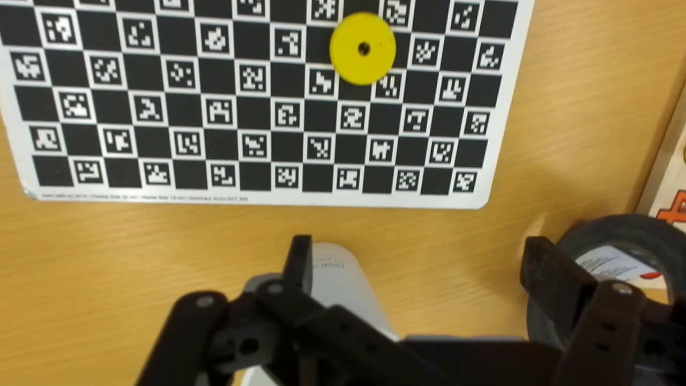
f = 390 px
[request] If the picture were rotated 90 degrees to the right, would the black tape roll sit above or below the round yellow block at x=363, y=39?
[reply] below
[request] Someone faces the lens and wants the black tape roll. Starting from the round yellow block at x=363, y=39, which way should they reach, their right or left?
[reply] left
[request] If pixel rows were numbered from the bottom of the photo upward, which of the black tape roll or the round yellow block at x=363, y=39 would sit on a lower-numbered row?
[reply] the black tape roll
